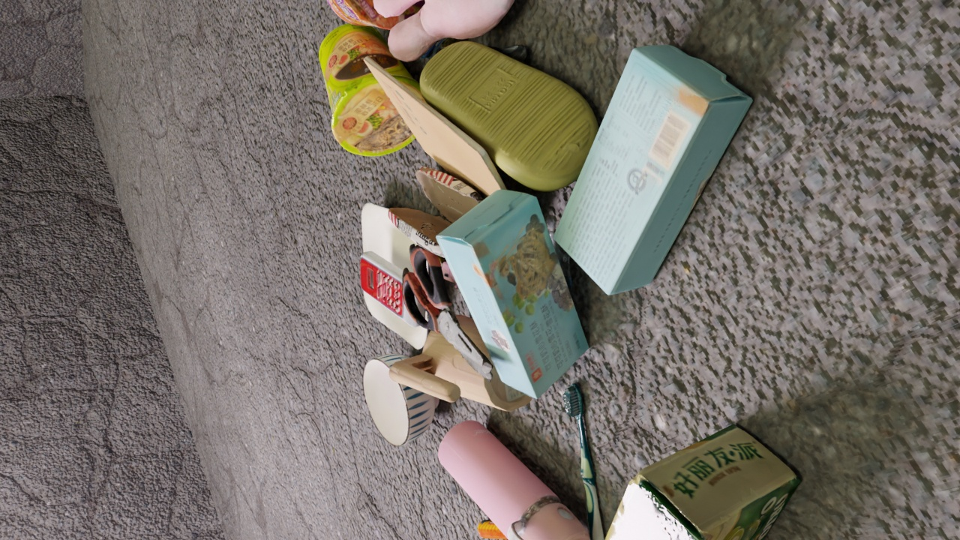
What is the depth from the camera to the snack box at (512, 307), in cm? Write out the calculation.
Edges: (480, 201), (558, 378)
Real size across the line of sight ≈ 16.6 cm
Size in pixels = √((558 − 480)² + (378 − 201)²) = 193 px
Focal length ≈ 690 px
Distance = focal length × real size ÷ size in pixels = 690 × 16.6 ÷ 193 = 59.3 cm
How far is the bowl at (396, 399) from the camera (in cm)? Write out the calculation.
Edges: (367, 361), (422, 433)
Real size across the line of sight ≈ 11.6 cm
Size in pixels = √((422 − 367)² + (433 − 361)²) = 91 px
Distance = focal length × real size ÷ size in pixels = 690 × 11.6 ÷ 91 = 88.0 cm
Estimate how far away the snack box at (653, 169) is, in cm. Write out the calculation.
Edges: (702, 59), (585, 272)
Real size across the line of sight ≈ 17.9 cm
Size in pixels = √((702 − 585)² + (272 − 59)²) = 243 px
Distance = focal length × real size ÷ size in pixels = 690 × 17.9 ÷ 243 = 50.8 cm
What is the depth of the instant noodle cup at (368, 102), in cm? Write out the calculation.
Edges: (369, 27), (369, 156)
Real size across the line of sight ≈ 14.6 cm
Size in pixels = 156 − 27 = 129 px
Distance = focal length × real size ÷ size in pixels = 690 × 14.6 ÷ 129 = 78.1 cm
